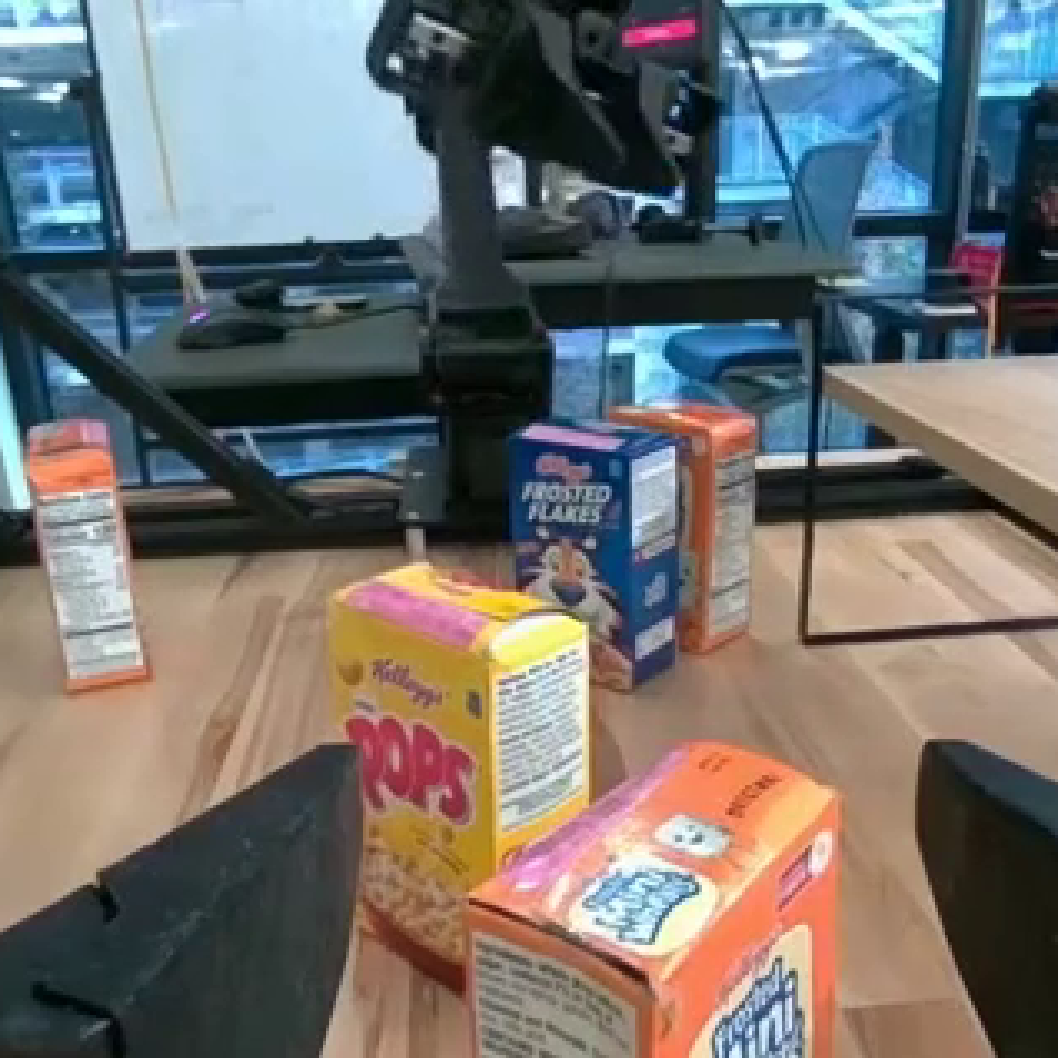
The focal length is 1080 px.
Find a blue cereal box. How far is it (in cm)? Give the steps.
Location: (590, 470)
Edge pixels: (517, 553), (677, 553)
Size in pixels = 677 - 517 = 160 px
True size: about 7.9 cm
Distance = focal length * true size / size in pixels = 1080 * 7.9 / 160 = 53.3 cm
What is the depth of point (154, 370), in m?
1.10
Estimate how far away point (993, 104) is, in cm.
350.6
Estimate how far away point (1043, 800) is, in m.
0.09
